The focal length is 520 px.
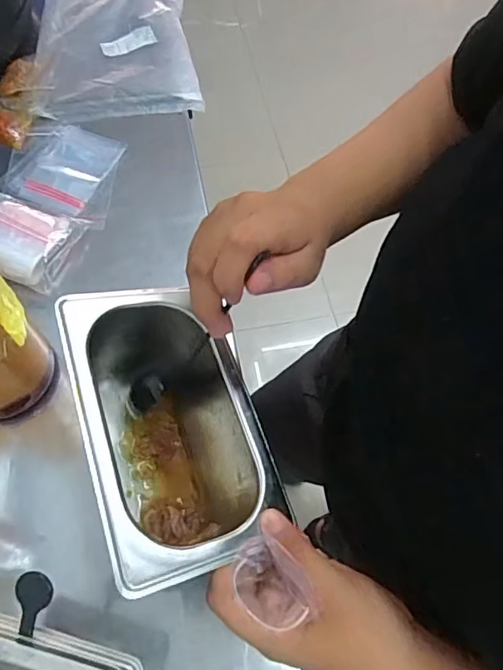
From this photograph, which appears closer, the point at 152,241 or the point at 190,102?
the point at 152,241

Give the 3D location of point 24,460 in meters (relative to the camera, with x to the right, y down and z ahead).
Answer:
(-0.214, 0.117, 0.490)

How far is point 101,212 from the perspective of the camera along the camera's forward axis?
50.5 cm

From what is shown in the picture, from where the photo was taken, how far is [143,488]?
0.38 m

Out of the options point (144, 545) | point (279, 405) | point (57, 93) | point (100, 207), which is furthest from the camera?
point (279, 405)

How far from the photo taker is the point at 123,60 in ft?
1.91

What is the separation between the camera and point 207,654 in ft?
1.26

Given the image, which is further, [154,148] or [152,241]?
[154,148]

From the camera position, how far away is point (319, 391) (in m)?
0.54

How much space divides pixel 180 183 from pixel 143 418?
273 millimetres

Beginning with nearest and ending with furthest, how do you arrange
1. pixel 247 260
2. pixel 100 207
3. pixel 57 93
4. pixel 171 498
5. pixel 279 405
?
pixel 247 260 → pixel 171 498 → pixel 100 207 → pixel 57 93 → pixel 279 405

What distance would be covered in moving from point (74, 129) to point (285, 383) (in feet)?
1.40

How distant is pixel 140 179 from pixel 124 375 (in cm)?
23.9

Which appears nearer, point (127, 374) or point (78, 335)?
point (78, 335)

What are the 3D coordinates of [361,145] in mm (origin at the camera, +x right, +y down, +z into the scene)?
(78, -136, 368)

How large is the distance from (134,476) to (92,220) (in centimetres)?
25.4

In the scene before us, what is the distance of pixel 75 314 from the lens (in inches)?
12.90

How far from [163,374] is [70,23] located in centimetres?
48.9

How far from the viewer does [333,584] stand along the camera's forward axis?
0.29 m

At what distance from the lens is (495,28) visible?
339 millimetres

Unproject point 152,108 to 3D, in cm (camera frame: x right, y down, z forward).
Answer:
(-11.4, -26.0, 57.6)

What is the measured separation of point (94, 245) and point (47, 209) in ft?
0.21

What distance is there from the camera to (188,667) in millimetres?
377
